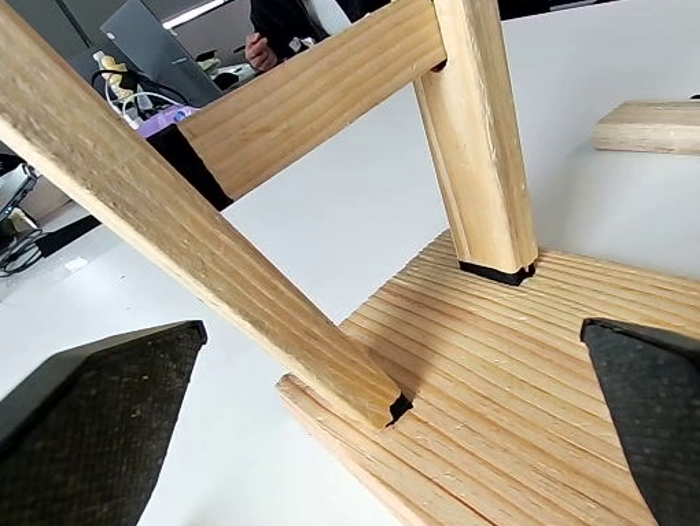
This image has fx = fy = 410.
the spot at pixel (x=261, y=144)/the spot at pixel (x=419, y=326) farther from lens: The spot at pixel (x=419, y=326).
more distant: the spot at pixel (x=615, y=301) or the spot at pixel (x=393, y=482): The spot at pixel (x=615, y=301).
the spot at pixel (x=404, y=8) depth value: 5.9 inches.
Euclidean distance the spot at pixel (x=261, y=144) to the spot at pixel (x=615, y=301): 5.7 inches.
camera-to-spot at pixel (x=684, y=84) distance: 12.5 inches.
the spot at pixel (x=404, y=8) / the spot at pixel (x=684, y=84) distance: 11.7 inches.
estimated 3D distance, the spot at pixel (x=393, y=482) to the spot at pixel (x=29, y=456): 4.4 inches.
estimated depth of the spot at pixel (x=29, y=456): 2.1 inches.
